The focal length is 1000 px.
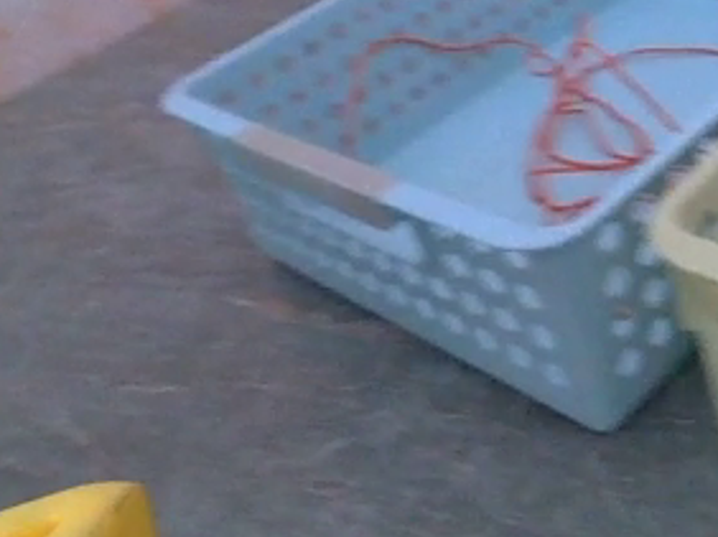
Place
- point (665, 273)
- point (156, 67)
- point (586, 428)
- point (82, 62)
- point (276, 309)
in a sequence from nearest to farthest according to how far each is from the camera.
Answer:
point (665, 273), point (586, 428), point (276, 309), point (156, 67), point (82, 62)

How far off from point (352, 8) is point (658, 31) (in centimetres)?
16.4

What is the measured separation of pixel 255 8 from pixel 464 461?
46.7cm

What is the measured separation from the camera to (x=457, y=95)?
0.474 metres

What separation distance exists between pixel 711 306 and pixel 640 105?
0.703ft

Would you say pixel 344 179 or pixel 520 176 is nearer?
pixel 344 179

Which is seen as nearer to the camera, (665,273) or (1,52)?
(665,273)

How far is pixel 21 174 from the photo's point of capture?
0.584 m

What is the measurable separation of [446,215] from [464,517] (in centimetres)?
9.0

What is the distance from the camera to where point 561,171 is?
411 mm

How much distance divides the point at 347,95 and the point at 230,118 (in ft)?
0.312

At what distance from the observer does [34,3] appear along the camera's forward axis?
71.7cm

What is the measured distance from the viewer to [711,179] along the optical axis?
0.247m

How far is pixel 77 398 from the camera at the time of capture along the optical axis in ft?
1.310

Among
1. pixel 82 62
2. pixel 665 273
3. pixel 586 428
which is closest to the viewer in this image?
pixel 665 273

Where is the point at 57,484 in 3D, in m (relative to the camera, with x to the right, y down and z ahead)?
(-0.102, 0.072, 0.363)

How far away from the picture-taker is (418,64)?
45.6 cm

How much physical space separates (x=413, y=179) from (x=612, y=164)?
0.295 feet

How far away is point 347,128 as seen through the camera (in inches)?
17.38

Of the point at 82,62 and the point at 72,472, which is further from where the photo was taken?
the point at 82,62

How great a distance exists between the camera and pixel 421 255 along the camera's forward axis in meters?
0.306

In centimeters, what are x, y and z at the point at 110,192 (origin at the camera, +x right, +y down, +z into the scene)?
(-12.8, -4.1, 53.1)

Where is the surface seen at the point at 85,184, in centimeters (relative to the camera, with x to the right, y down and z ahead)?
(-14.6, -4.7, 54.9)
